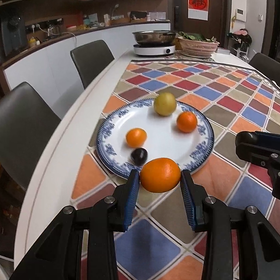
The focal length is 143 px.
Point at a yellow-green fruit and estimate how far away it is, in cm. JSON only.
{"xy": [165, 104], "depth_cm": 27.6}
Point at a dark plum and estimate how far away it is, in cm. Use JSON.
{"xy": [139, 155], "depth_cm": 20.7}
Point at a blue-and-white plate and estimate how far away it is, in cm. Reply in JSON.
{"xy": [204, 150], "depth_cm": 22.5}
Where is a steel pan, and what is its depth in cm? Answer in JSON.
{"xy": [154, 41], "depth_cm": 64.4}
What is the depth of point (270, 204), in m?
0.157
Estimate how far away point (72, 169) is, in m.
0.213
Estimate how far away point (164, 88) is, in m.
0.410
